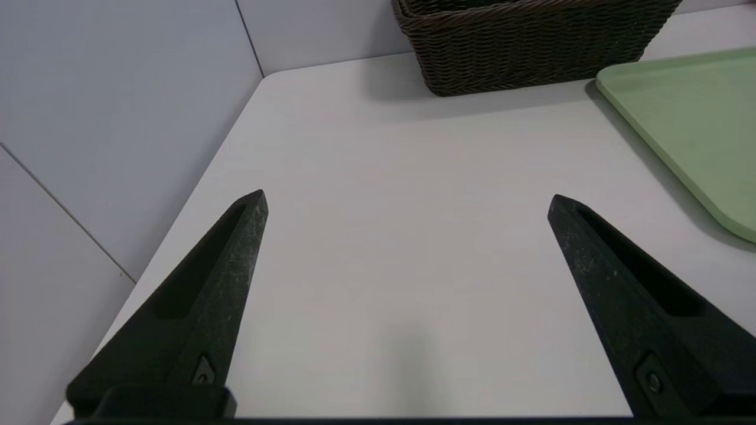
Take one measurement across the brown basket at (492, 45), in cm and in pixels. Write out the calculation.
Real size ≈ 24.6 cm
Edges: (413, 47), (645, 47)
Apparent size = 645 − 413 = 232 px
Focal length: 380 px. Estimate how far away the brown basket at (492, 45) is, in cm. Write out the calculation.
Distance = focal length × real size ÷ apparent size = 380 × 24.6 ÷ 232 = 40.3 cm
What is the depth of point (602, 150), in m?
0.333
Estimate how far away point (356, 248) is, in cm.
29.8
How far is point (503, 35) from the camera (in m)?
0.381
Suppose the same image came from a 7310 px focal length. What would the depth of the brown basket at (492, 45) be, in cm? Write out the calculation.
Distance = focal length × real size ÷ apparent size = 7310 × 24.6 ÷ 232 = 775.1 cm
